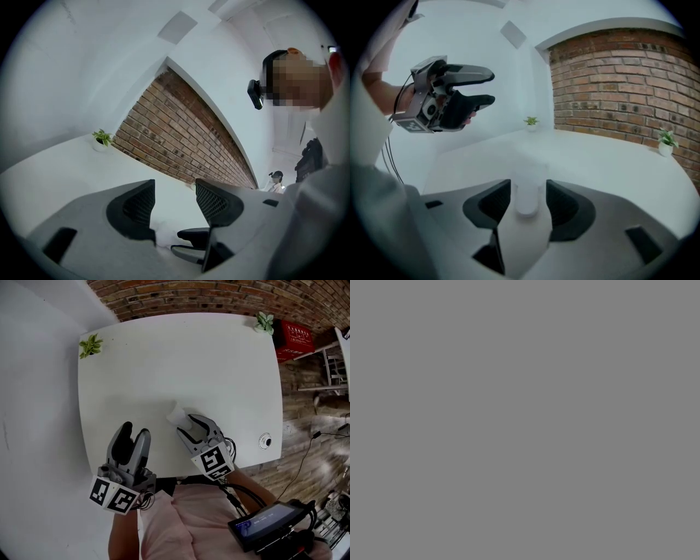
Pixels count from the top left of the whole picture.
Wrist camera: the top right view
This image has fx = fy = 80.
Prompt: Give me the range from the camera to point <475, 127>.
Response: 45.4 cm.

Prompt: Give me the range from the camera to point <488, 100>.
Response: 15.8 cm.

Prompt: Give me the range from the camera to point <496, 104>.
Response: 52.0 cm.

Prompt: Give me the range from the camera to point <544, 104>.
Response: 61.1 cm.

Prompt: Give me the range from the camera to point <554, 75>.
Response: 56.4 cm.

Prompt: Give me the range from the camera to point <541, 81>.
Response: 55.2 cm.

